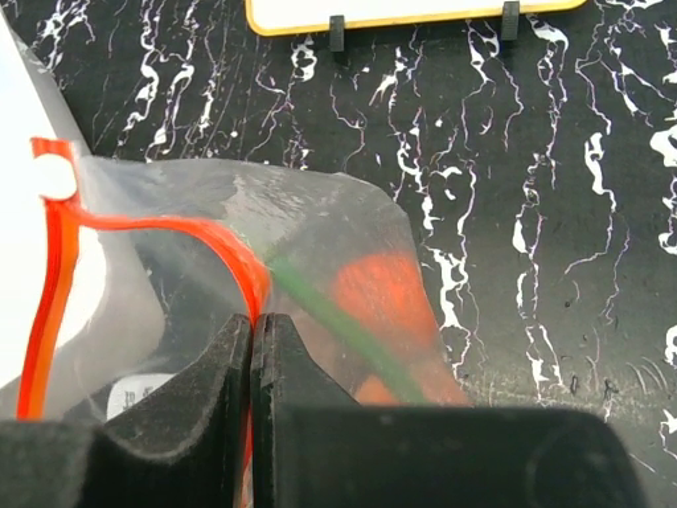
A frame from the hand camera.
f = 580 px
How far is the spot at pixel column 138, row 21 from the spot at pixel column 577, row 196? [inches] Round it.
19
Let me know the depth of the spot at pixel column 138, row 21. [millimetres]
617
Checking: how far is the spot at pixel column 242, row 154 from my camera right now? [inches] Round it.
21
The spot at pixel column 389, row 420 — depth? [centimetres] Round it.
4
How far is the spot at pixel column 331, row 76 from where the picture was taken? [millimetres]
536
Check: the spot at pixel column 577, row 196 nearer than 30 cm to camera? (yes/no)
no
